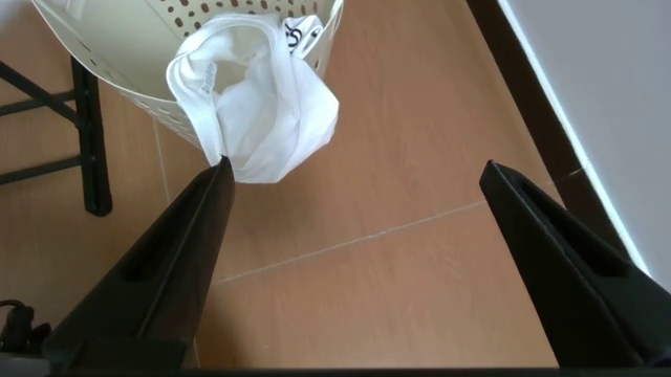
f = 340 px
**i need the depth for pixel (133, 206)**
70.5 cm

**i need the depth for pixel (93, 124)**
74.0 cm

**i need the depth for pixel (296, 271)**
68.3 cm

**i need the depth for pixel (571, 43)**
63.3 cm

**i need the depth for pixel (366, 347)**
64.4 cm

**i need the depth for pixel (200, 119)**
40.4 cm

